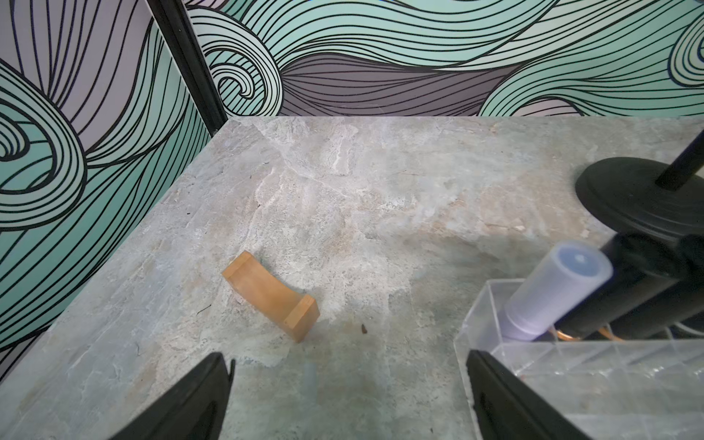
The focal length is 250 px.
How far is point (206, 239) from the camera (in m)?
0.245
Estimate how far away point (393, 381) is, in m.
0.158
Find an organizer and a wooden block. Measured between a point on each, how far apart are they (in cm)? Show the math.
Organizer: pixel (627, 388), depth ≈ 14.8 cm
Wooden block: pixel (289, 307), depth ≈ 17.9 cm
Gap in the image plane ≈ 21.4 cm
Depth gap = 17.9 − 14.8 = 3.1 cm
Straight-line distance = √(gap in the image plane² + depth gap²) = √(21.4² + 3.1²) = 21.6 cm
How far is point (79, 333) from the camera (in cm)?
19.1
